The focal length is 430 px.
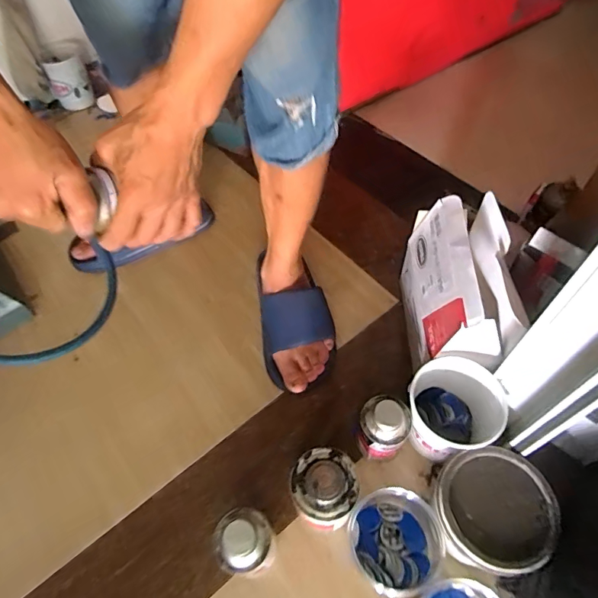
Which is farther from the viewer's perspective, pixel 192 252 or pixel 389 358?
pixel 192 252

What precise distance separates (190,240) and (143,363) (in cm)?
26.7

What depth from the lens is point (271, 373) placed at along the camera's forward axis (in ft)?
2.283

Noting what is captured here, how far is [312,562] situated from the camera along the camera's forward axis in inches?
21.94

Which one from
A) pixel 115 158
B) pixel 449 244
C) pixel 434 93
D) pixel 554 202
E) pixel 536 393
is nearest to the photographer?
pixel 115 158

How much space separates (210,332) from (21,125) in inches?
17.95

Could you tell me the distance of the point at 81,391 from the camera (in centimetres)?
70.5

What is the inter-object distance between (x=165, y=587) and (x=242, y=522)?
0.552 ft

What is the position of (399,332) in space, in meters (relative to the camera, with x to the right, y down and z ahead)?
(0.173, 0.059, 0.746)

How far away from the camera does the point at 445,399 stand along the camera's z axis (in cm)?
64.0

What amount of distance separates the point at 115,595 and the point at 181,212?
0.493 m

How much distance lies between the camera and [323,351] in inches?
27.00

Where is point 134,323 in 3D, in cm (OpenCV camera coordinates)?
(-29.5, 4.3, 77.6)

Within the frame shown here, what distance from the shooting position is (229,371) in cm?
71.6

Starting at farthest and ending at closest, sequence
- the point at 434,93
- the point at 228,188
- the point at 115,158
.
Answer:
the point at 434,93, the point at 228,188, the point at 115,158

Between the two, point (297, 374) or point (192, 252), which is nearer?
point (297, 374)

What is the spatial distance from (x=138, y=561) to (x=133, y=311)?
1.319 feet

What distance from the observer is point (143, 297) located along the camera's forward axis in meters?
0.806

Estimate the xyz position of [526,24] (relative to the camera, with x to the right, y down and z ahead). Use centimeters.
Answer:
(69.3, -83.4, 131.6)

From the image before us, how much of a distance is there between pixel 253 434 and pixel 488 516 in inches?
13.08

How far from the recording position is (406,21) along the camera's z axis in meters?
0.991

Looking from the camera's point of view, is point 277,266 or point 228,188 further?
point 228,188

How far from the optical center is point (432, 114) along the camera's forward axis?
113.4 centimetres
